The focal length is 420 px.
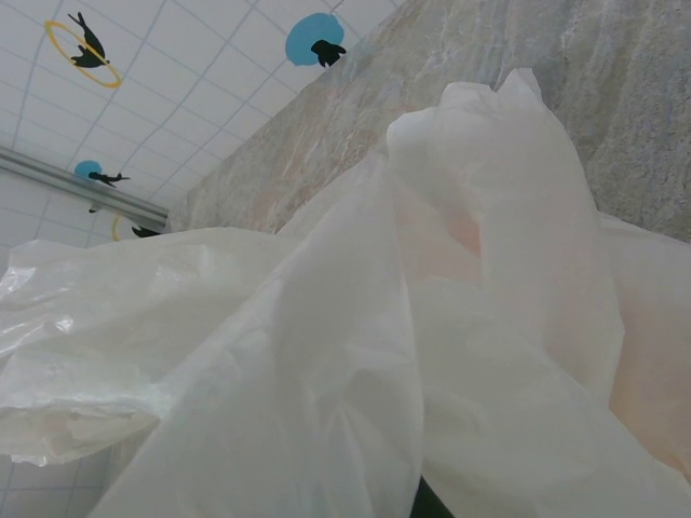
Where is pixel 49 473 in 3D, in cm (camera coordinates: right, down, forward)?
(-49.1, 34.9, 68.2)

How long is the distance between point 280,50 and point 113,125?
33.5cm

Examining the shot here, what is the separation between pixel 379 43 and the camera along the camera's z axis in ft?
1.552

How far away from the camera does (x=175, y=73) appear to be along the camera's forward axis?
595mm

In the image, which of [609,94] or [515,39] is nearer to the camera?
[609,94]

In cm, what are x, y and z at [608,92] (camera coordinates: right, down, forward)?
(15.8, -10.2, 25.5)

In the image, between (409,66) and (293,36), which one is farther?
(293,36)

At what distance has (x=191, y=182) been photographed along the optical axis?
32.84 inches

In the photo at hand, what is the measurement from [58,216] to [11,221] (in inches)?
2.94

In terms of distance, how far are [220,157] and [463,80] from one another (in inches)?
20.73

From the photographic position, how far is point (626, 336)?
195mm

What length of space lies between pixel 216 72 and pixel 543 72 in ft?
1.503

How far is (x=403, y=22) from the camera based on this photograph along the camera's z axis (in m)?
0.450

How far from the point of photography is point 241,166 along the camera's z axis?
66.2cm

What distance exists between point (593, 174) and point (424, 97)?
7.23 inches

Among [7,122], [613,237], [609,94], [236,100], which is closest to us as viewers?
[613,237]

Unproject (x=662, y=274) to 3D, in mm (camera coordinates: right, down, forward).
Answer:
(149, 7, 199)

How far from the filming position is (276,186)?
550 millimetres

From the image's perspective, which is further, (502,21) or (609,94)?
(502,21)

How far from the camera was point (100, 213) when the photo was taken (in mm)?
861

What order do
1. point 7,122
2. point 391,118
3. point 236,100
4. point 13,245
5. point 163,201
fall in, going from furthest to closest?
1. point 163,201
2. point 13,245
3. point 7,122
4. point 236,100
5. point 391,118

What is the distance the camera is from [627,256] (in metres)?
0.211
